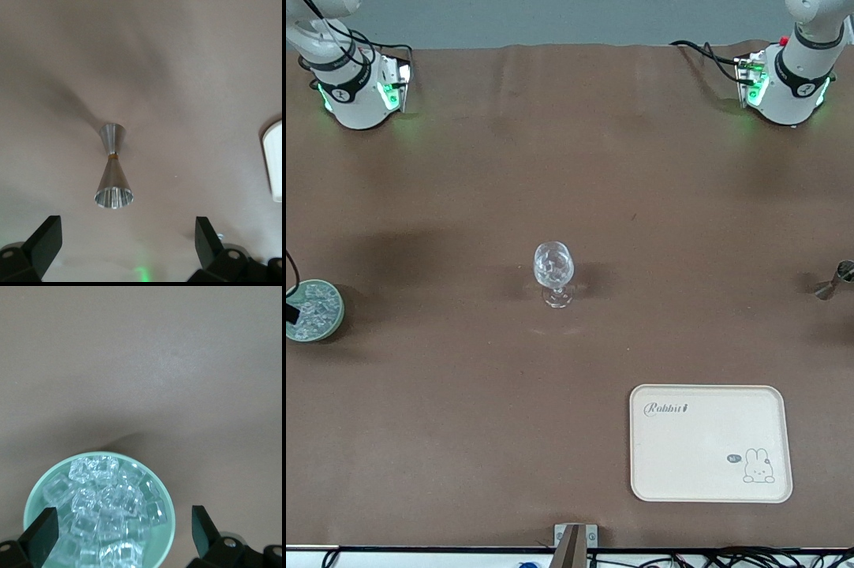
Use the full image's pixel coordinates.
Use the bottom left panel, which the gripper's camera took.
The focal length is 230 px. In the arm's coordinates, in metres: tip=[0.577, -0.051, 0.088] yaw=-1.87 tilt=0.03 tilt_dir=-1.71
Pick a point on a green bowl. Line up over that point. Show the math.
Green bowl: at (164, 536)
Going straight down, the gripper lands at: (126, 485)
Gap right in the picture ≈ 0.035 m
Gap up in the picture ≈ -0.045 m
Picture right, in the arm's axes = (cos(yaw), sin(yaw)) = (cos(-1.87), sin(-1.87)) = (-0.295, -0.956)
Picture up, in the arm's axes = (-sin(yaw), cos(yaw)) = (0.956, -0.295)
Move = gap right · picture right + gap up · picture up = 0.035 · (-0.295, -0.956) + (-0.045) · (0.956, -0.295) = (-0.053, -0.020) m
Goal = tip + move = (0.577, -0.051) + (-0.053, -0.020) = (0.524, -0.071) m
Length of the move = √((-0.053)² + (-0.020)²) = 0.057 m
Lined up already (within 0.02 m)? 0.057 ≥ 0.02, so no
